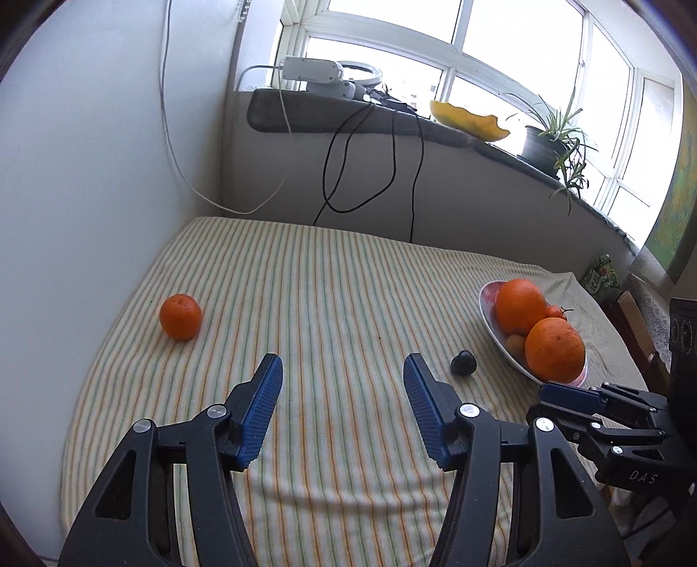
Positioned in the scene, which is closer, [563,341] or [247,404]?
[247,404]

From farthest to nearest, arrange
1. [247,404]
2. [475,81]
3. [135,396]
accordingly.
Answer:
[475,81]
[135,396]
[247,404]

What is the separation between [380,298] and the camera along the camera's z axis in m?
0.29

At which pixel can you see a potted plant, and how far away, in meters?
[550,144], 0.425 meters

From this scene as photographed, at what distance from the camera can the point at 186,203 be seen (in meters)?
0.33

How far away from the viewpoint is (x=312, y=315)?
25.1 centimetres

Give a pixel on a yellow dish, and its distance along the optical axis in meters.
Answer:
(468, 120), 0.421 meters

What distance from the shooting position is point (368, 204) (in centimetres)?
49.8

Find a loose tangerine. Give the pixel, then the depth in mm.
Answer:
(180, 316), 186 mm

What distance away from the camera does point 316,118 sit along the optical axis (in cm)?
39.8

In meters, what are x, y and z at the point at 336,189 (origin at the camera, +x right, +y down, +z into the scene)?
(-0.013, -0.186, 0.470)

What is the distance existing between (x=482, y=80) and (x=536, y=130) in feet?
2.45

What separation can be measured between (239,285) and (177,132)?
21.7 cm

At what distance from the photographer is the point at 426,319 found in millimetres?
278

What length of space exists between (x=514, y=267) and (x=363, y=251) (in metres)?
0.31

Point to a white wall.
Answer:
(86, 175)

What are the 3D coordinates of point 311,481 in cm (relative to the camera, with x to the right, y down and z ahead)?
(-2.0, 11.9, 13.5)

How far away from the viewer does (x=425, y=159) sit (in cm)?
45.2

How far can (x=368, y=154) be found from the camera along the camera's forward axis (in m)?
0.44

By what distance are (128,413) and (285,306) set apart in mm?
174

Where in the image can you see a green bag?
[603, 272]

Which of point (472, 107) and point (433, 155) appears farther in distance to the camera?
point (472, 107)
